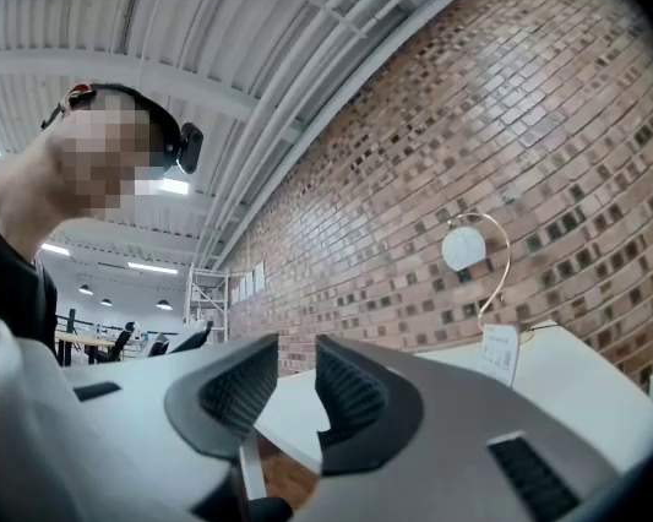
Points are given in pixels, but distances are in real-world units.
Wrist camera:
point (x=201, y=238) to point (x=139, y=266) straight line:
192 cm.
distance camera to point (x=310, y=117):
167 cm.
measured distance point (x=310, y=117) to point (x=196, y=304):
302 cm.
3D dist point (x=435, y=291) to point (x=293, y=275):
98 cm.
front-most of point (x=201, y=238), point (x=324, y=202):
Point (x=324, y=202).
